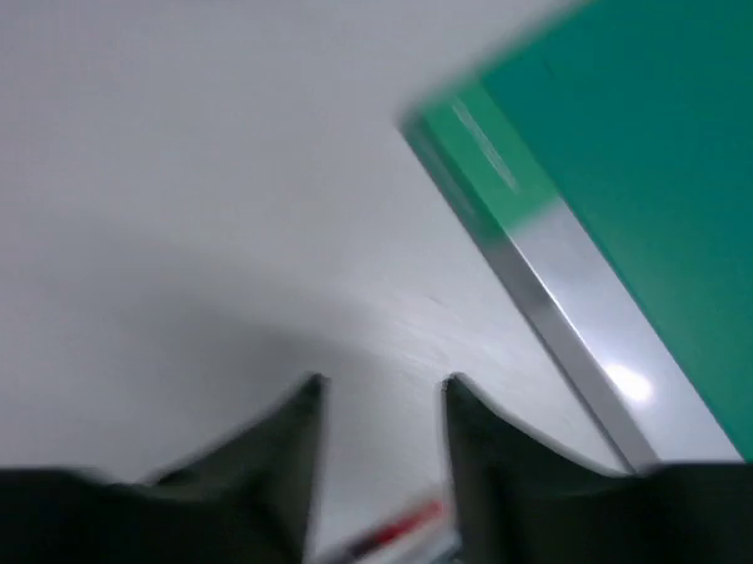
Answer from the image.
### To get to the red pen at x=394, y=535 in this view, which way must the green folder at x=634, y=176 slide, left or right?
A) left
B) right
A)

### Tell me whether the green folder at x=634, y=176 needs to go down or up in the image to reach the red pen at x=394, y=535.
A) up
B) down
B)

